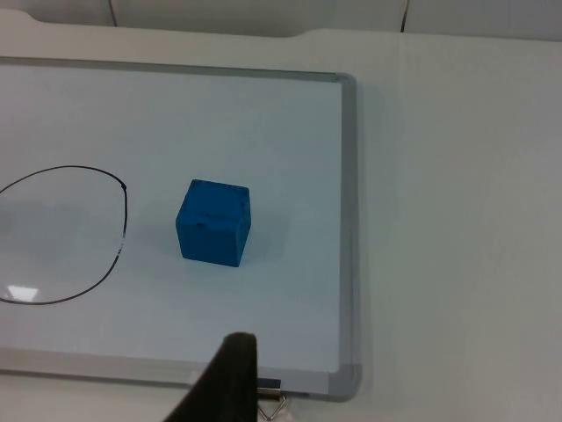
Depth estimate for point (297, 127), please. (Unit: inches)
22.7 inches.

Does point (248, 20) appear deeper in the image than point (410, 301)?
Yep.

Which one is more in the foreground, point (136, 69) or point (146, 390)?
Point (146, 390) sits closer.

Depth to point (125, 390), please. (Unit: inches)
Roughly 15.6 inches from the viewpoint.

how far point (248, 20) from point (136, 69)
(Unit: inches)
It's about 7.1 inches.

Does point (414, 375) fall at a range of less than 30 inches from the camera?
Yep.

